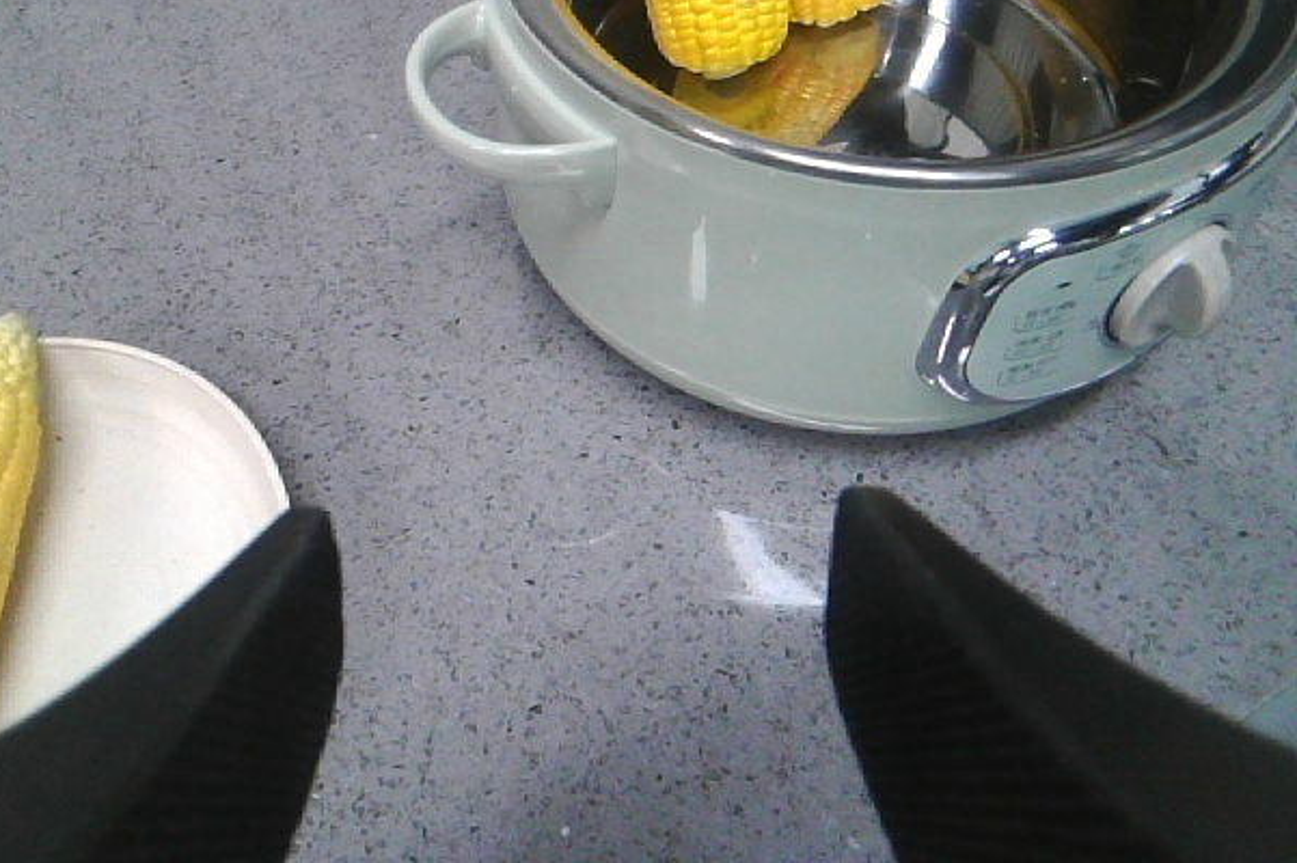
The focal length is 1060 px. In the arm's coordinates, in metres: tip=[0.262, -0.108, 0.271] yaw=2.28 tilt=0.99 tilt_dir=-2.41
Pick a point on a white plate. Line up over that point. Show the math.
White plate: at (130, 495)
Where the gripper would land: (598, 857)
Offset right in the picture ≈ -0.149 m
Offset up in the picture ≈ 0.106 m
Picture right, in the arm's axes = (cos(yaw), sin(yaw)) = (cos(2.28), sin(2.28)) = (-0.651, 0.759)
Picture up, in the arm's axes = (-sin(yaw), cos(yaw)) = (-0.759, -0.651)
Move = offset right × picture right + offset up × picture up = -0.149 × (-0.651, 0.759) + 0.106 × (-0.759, -0.651) = (0.017, -0.182) m
Target = tip + move = (0.262, -0.108) + (0.017, -0.182) = (0.279, -0.290) m
Length of the move = √(0.017² + (-0.182)²) = 0.183 m
Lined up before moving (within 0.02 m)? 0.183 ≥ 0.02, so no
